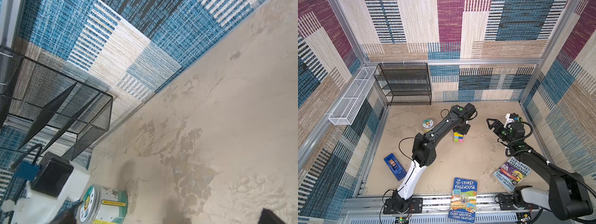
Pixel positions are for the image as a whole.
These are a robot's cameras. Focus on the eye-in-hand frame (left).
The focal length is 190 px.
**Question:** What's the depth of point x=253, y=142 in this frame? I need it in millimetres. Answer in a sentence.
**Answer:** From the lens, point x=253, y=142 is about 258 millimetres away.

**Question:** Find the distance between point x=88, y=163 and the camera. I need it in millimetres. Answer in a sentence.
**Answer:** The distance between the lens and point x=88, y=163 is 925 millimetres.

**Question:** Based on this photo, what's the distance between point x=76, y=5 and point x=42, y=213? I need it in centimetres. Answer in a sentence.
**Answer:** The real-world distance between point x=76, y=5 and point x=42, y=213 is approximately 40 centimetres.

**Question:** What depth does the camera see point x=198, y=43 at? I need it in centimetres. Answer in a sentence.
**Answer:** Point x=198, y=43 is at a depth of 47 centimetres.

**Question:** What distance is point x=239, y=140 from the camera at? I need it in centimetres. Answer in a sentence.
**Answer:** The distance between the lens and point x=239, y=140 is 28 centimetres.

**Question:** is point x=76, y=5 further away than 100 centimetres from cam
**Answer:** Nope.

